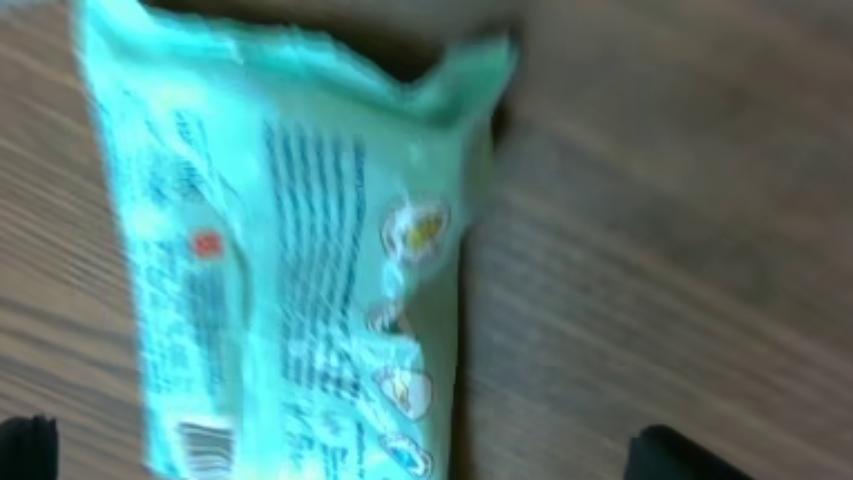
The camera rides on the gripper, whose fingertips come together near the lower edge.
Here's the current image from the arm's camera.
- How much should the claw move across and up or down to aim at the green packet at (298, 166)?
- 7 mm to the left, then 27 mm up.
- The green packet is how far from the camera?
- 117 mm.
